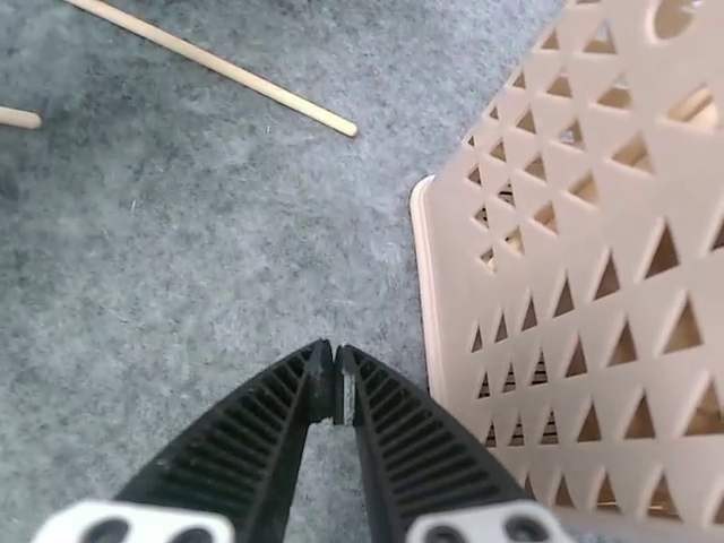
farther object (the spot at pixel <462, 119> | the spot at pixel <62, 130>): spot at pixel <462, 119>
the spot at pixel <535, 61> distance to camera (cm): 15.7
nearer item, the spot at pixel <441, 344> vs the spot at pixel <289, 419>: spot at pixel <289, 419>
